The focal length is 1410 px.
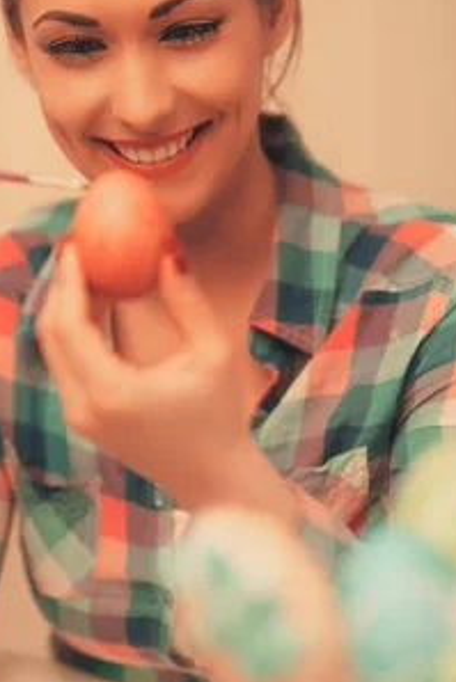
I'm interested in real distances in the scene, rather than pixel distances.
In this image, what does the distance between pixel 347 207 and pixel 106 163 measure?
0.90 ft

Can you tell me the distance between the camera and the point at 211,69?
3.73 feet

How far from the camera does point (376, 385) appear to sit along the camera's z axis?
1254 mm

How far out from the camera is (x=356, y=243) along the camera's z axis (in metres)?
1.35

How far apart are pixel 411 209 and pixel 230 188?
177mm

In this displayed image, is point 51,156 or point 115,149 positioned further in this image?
point 51,156

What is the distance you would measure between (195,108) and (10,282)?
1.07 feet

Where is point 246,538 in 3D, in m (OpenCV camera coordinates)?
(0.01, 0.07, 0.52)

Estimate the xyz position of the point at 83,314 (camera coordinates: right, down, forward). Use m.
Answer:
(-0.07, -0.01, 0.73)

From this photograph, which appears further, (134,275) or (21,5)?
(21,5)

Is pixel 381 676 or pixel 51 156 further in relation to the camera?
pixel 51 156

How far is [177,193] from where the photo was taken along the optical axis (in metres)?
1.19

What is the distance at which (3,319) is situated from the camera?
136cm

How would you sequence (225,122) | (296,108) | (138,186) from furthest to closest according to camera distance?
(296,108) > (225,122) > (138,186)

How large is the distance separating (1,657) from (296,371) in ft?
1.24

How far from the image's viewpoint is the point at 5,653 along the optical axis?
4.26ft

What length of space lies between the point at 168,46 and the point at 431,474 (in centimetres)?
66

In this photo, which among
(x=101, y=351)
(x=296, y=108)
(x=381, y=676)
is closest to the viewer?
(x=381, y=676)

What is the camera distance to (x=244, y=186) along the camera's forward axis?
1.34 metres

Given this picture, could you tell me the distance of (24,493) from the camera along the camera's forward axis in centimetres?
133

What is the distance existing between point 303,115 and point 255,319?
46.1 inches

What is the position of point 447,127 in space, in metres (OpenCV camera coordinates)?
(0.35, -0.35, 2.32)

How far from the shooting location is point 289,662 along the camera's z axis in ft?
1.67
